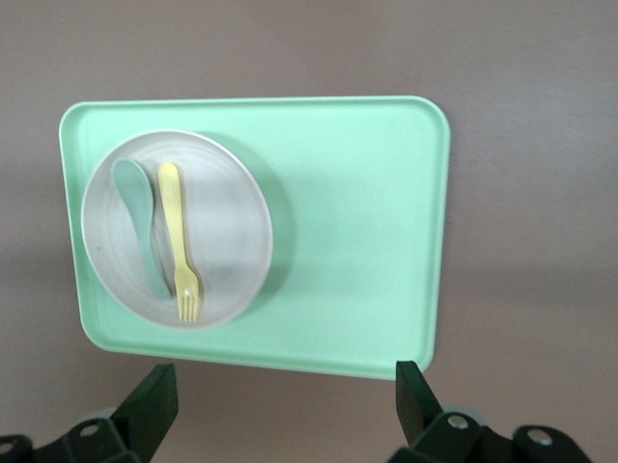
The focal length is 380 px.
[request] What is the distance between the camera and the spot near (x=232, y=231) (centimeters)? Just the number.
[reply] 37.0
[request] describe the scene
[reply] A mint green tray sits on a plain brownish-grey surface, with a round whitish plate on its left side. A teal spoon and a yellow fork lie side by side on the plate. Two black gripper fingers show at the bottom edge.
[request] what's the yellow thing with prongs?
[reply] It's a yellow fork, probably plastic.
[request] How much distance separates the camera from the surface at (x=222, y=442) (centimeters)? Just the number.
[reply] 42.3
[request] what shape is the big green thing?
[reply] Rectangle with rounded corners
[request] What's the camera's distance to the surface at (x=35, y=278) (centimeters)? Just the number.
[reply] 42.6
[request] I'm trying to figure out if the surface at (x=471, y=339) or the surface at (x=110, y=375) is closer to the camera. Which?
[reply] surface at (x=471, y=339)
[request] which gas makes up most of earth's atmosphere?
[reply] Nitrogen
